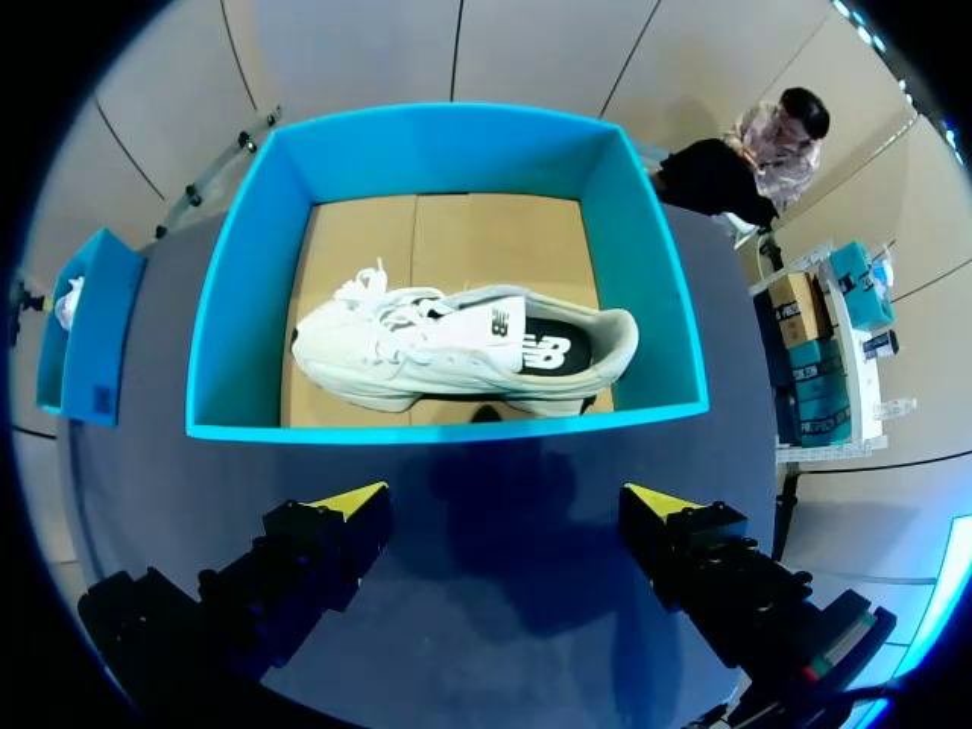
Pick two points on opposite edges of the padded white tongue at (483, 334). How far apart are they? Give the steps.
Actual span ≈ 6.6 cm
Edge pixels: (426, 334), (523, 334)
Span in pixels = 523 − 426 = 97 px
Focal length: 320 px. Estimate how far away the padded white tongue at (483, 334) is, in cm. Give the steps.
Distance from the camera = focal length × actual span / span in pixels = 320 × 6.6 / 97 = 21.8 cm
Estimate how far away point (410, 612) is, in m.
0.25
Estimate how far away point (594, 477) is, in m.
0.31
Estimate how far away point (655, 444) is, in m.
0.33
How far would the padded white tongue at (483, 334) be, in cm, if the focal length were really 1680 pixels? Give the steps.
Distance from the camera = focal length × actual span / span in pixels = 1680 × 6.6 / 97 = 114.3 cm
